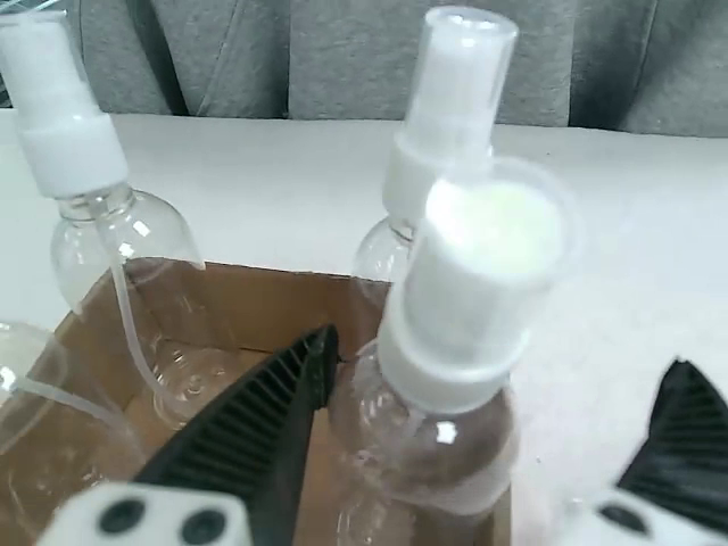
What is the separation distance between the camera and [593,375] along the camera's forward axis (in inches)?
9.68

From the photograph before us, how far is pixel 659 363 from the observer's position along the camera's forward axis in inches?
9.96

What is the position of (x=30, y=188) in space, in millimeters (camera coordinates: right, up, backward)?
(-246, 61, -370)

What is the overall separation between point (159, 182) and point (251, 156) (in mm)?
70

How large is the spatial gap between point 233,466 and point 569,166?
13.83 inches

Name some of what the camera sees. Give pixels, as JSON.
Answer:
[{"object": "upright capped bottle", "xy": [455, 284]}]

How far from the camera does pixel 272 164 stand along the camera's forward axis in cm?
39.1

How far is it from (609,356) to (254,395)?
206 mm

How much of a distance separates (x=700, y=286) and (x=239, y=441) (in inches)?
11.37

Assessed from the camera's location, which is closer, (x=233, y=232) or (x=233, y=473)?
(x=233, y=473)

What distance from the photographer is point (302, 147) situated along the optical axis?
40.5 cm

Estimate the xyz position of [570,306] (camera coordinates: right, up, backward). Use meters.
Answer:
(0.107, -0.018, -0.278)

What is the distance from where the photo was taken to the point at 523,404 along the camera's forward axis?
242 millimetres

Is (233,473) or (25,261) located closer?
(233,473)

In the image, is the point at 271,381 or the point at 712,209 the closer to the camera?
the point at 271,381

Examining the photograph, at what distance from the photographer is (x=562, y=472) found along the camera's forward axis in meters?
0.216

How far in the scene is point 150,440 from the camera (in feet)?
0.754

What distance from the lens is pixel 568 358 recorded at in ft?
0.834
